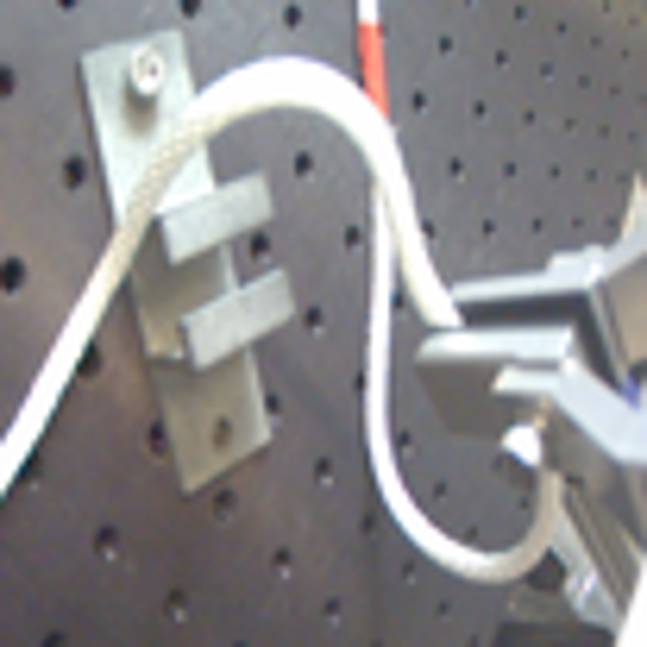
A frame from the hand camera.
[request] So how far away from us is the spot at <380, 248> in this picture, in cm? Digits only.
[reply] 20.7
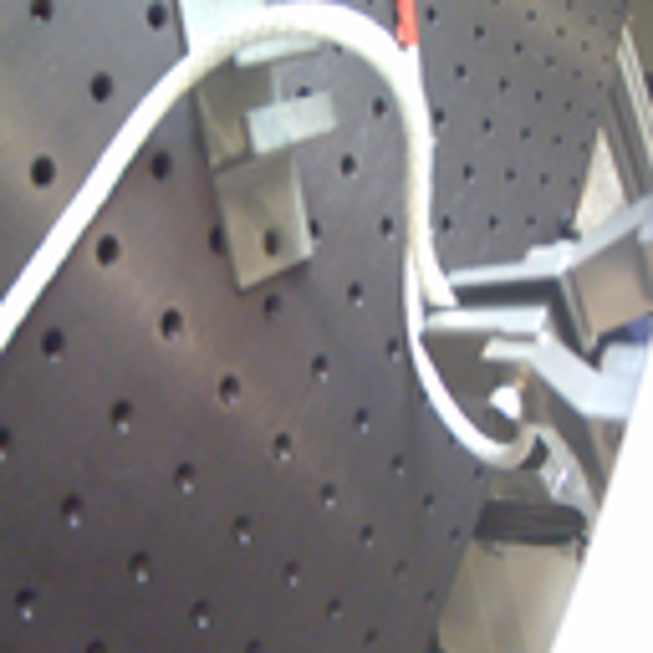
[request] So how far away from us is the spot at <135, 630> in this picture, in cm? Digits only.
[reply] 14.3
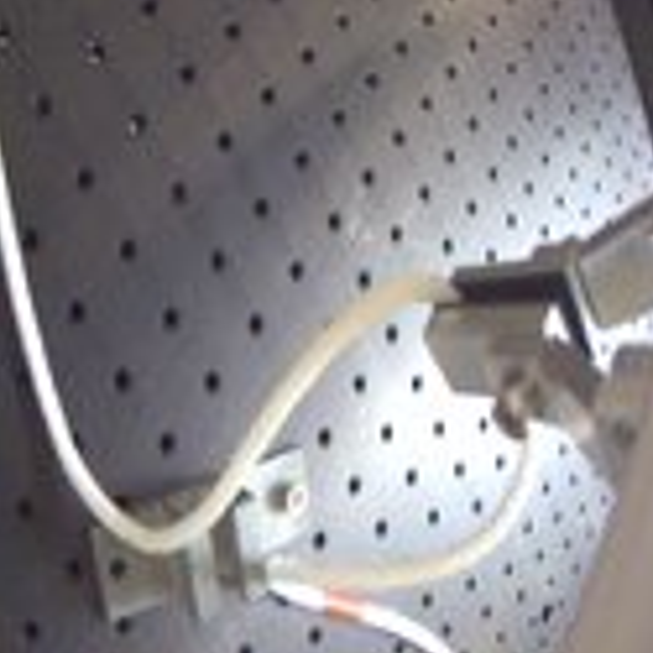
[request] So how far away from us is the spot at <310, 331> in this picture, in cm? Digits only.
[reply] 22.5
